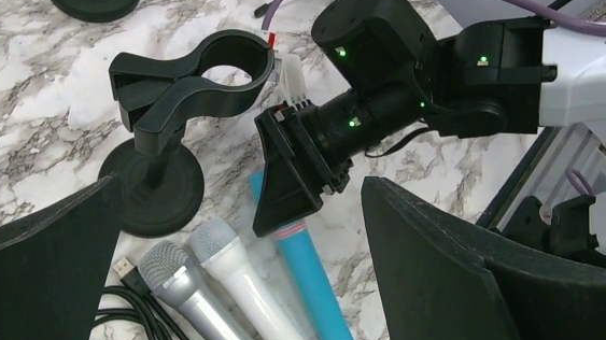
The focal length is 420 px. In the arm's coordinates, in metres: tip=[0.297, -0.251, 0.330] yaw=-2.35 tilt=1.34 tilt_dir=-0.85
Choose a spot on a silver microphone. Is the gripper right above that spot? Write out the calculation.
Silver microphone: pixel (169, 270)
Spot straight below the gripper: (166, 278)
Error right in the picture ~ 0.001 m
Error up in the picture ~ 0.007 m
Picture right, in the arm's axes = (cos(yaw), sin(yaw)) = (cos(-2.35), sin(-2.35)) = (-0.703, -0.711)
Picture up, in the arm's axes = (-sin(yaw), cos(yaw)) = (0.711, -0.703)
Move = error right * picture right + error up * picture up = 0.001 * (-0.703, -0.711) + 0.007 * (0.711, -0.703) = (0.004, -0.006) m
Target = tip + move = (0.297, -0.251) + (0.004, -0.006) = (0.301, -0.257) m
Distance to move = sqrt(0.004**2 + (-0.006)**2) = 0.007 m
Lined up (within 0.02 m)? 0.007 < 0.02, so yes
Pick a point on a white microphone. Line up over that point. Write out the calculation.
White microphone: pixel (214, 242)
Spot straight below the gripper: (166, 278)
Error right in the picture ~ 0.041 m
Error up in the picture ~ 0.035 m
Picture right, in the arm's axes = (cos(yaw), sin(yaw)) = (cos(-2.35), sin(-2.35)) = (-0.703, -0.711)
Picture up, in the arm's axes = (-sin(yaw), cos(yaw)) = (0.711, -0.703)
Move = error right * picture right + error up * picture up = 0.041 * (-0.703, -0.711) + 0.035 * (0.711, -0.703) = (-0.004, -0.054) m
Target = tip + move = (0.297, -0.251) + (-0.004, -0.054) = (0.293, -0.305) m
Distance to move = sqrt((-0.004)**2 + (-0.054)**2) = 0.054 m
Lined up to begin with (within 0.02 m)? 0.054 >= 0.02, so no
